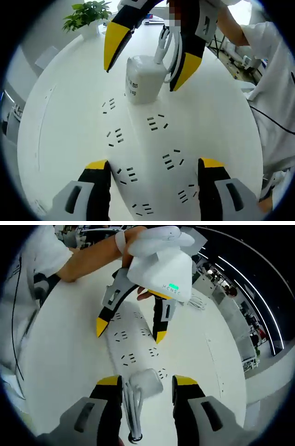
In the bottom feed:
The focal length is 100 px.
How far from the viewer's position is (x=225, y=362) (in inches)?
13.99

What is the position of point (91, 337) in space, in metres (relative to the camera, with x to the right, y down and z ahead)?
(-0.114, 0.005, 0.174)

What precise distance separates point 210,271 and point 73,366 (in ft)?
17.295

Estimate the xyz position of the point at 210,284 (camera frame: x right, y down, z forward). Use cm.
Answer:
(174.5, -140.5, 201.8)

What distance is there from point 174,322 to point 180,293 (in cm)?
23.8

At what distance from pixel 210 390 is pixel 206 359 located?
11.3 centimetres

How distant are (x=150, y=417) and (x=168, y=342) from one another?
187 mm

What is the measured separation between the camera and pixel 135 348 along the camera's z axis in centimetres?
17.7

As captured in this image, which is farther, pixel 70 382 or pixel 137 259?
pixel 70 382

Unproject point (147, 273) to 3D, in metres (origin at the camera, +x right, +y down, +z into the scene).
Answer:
(-0.001, -0.053, 0.071)

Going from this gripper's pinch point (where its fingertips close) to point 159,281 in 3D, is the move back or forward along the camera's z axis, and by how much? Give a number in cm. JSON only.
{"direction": "back", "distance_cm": 5.6}

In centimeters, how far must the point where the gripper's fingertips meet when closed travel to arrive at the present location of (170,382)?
9.7

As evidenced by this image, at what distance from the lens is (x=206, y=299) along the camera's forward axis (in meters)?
0.694

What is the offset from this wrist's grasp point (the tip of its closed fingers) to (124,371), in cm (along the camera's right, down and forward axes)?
(-5.1, 0.7, 2.9)

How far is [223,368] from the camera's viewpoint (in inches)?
12.68

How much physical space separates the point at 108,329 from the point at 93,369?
0.086m

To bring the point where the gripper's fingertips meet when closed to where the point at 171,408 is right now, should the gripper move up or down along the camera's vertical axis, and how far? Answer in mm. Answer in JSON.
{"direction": "down", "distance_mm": 107}

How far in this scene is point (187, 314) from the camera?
378 millimetres

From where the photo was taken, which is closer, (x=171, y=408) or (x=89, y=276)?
(x=171, y=408)

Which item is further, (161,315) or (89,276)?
(89,276)

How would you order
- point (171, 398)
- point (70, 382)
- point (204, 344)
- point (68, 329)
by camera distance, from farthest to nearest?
point (204, 344)
point (171, 398)
point (68, 329)
point (70, 382)

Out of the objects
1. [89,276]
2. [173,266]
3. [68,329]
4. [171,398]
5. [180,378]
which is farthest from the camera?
[89,276]

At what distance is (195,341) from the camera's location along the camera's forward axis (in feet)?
1.018

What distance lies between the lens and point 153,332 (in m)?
0.200

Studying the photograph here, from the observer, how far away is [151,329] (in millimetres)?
252

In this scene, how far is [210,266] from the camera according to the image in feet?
9.823

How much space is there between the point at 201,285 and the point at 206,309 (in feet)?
8.093
